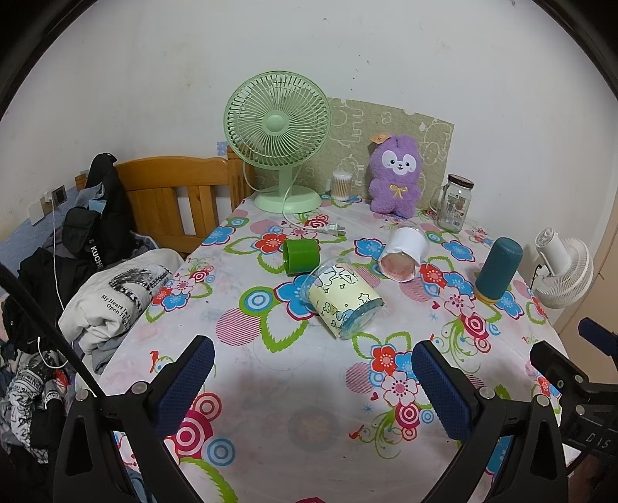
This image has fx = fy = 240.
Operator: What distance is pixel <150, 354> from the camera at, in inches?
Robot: 8.8 inches
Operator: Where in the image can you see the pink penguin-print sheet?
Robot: Not in view
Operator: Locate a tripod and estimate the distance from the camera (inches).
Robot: Not visible
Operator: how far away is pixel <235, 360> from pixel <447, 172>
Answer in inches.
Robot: 27.8 inches
